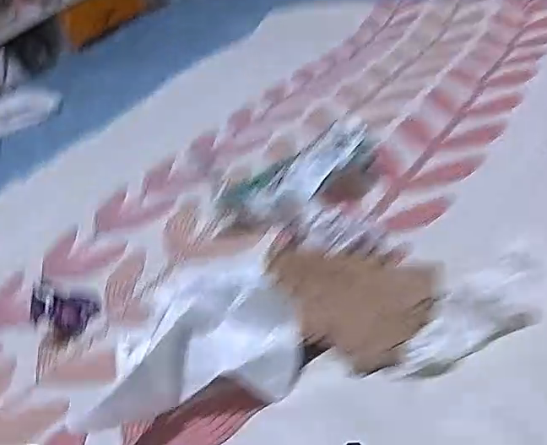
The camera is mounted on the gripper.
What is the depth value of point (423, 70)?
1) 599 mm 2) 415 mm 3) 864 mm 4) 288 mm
1) 599 mm
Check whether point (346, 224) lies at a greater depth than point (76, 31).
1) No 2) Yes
1) No
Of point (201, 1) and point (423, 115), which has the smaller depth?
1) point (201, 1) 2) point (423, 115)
2) point (423, 115)
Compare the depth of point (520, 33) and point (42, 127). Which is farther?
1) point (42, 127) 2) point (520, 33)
1) point (42, 127)
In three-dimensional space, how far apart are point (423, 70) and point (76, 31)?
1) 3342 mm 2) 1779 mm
2) 1779 mm
